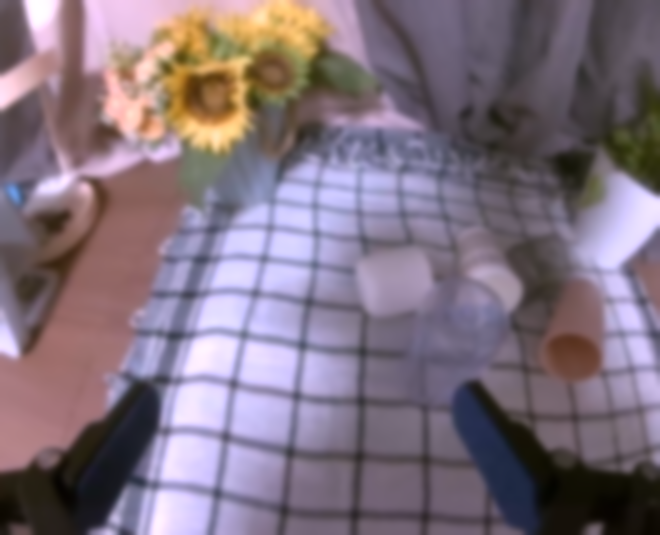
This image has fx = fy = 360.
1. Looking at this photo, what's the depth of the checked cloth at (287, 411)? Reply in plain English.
The distance between the lens and the checked cloth at (287, 411) is 12.0 in.
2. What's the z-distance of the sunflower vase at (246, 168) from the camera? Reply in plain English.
Measured from the camera, the sunflower vase at (246, 168) is 16.9 in away.
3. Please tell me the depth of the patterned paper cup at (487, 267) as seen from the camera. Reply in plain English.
The patterned paper cup at (487, 267) is at a depth of 13.1 in.
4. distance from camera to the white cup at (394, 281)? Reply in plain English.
Looking through the camera, the white cup at (394, 281) is about 13.1 in away.
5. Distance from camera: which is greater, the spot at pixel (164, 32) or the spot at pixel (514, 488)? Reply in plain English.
Of the spot at pixel (164, 32) and the spot at pixel (514, 488), the camera is farther from the spot at pixel (164, 32).
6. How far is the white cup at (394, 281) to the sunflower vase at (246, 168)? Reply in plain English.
From the white cup at (394, 281) to the sunflower vase at (246, 168) it is 9.3 in.
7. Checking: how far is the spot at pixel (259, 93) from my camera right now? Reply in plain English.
The photo places the spot at pixel (259, 93) at a depth of 11.6 in.
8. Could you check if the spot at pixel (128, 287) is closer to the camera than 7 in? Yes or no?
no
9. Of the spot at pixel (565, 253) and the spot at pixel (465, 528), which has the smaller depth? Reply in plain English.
Checking the spot at pixel (565, 253) against the spot at pixel (465, 528), the one with less depth is the spot at pixel (465, 528).
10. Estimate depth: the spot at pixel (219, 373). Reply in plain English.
The depth of the spot at pixel (219, 373) is 12.8 in.
